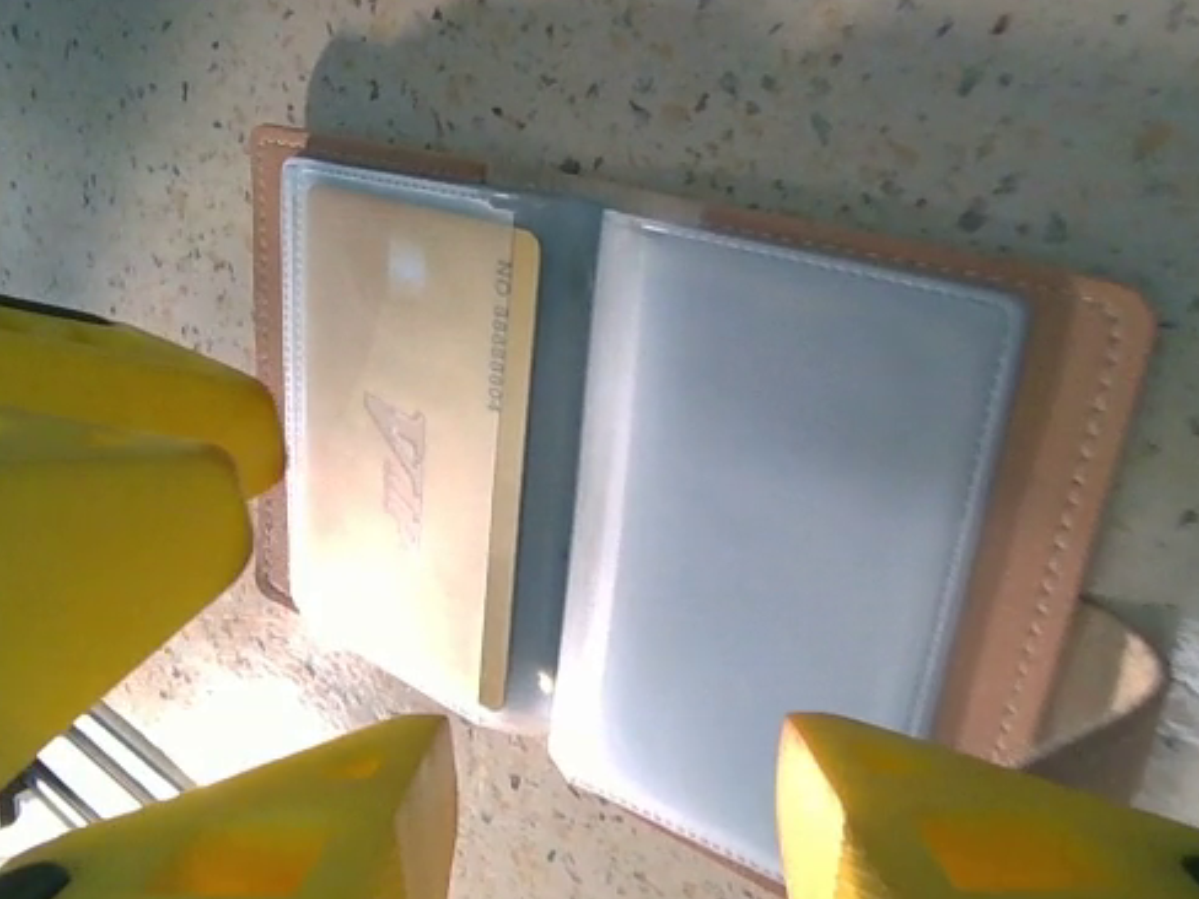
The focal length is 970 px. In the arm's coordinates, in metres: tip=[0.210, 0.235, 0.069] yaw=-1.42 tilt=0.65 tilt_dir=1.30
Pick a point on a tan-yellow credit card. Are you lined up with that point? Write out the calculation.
Tan-yellow credit card: at (401, 421)
Going straight down, the gripper lands at: (814, 596)
Gap right in the picture ≈ -0.077 m
Gap up in the picture ≈ 0.016 m
Picture right, in the arm's axes = (cos(yaw), sin(yaw)) = (cos(-1.42), sin(-1.42)) = (0.150, -0.989)
Picture up, in the arm's axes = (-sin(yaw), cos(yaw)) = (0.989, 0.150)
Move = gap right × picture right + gap up × picture up = -0.077 × (0.150, -0.989) + 0.016 × (0.989, 0.150) = (0.004, 0.079) m
New position = tip + move = (0.210, 0.235) + (0.004, 0.079) = (0.214, 0.314) m
Length of the move = √(0.004² + 0.079²) = 0.079 m
Lined up (within 0.02 m)? 0.079 ≥ 0.02, so no
